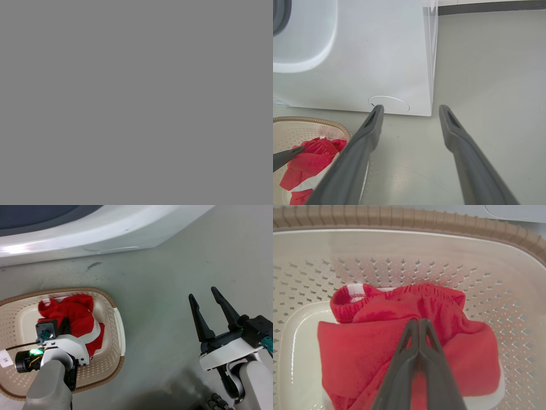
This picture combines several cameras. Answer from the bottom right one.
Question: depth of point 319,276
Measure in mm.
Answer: Approx. 186 mm.

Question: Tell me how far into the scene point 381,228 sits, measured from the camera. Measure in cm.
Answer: Approx. 12.2 cm.

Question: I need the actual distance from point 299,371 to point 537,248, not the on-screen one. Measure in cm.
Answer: Approx. 29.2 cm.

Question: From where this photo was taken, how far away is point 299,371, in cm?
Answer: Approx. 24.5 cm.

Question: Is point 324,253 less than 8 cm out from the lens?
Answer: No.

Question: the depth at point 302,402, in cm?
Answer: Approx. 24.1 cm.

